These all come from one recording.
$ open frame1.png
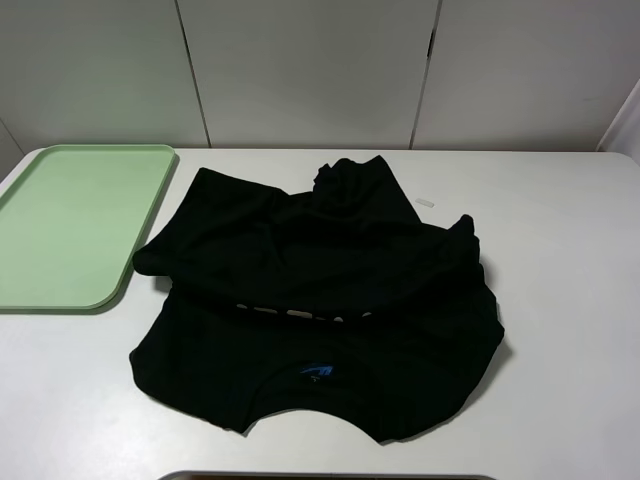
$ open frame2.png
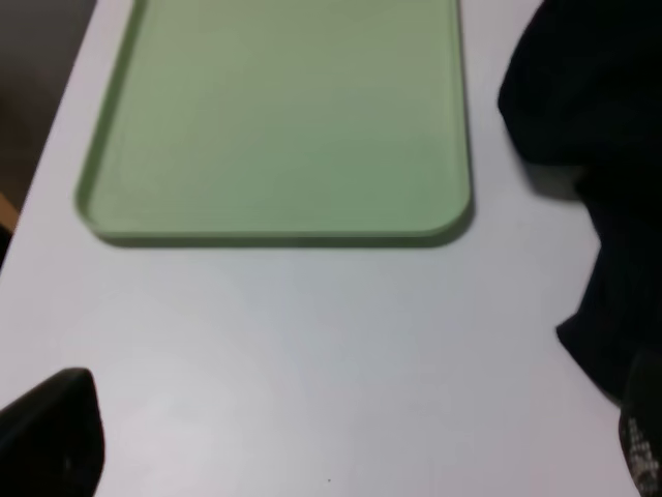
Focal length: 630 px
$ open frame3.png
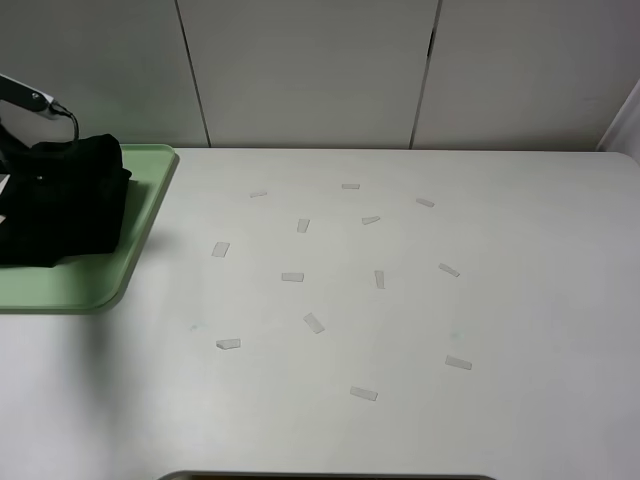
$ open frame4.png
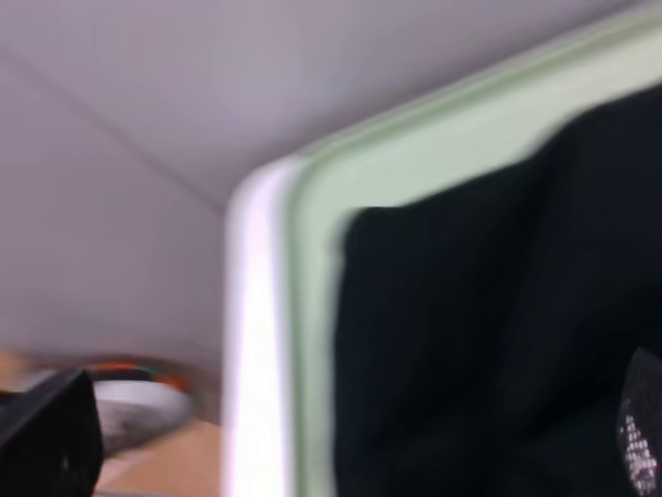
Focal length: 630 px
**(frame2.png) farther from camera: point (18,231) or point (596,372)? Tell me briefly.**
Point (18,231), by depth.

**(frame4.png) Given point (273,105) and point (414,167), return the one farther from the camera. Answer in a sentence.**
Point (273,105) is more distant.

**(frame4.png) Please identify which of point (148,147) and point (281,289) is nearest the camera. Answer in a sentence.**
Point (281,289) is the nearer one.

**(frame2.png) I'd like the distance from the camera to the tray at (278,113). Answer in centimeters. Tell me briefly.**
47.0 centimeters, roughly.

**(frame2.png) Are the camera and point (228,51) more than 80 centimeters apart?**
No.

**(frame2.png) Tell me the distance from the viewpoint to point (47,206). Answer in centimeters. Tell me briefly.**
44.3 centimeters or so.

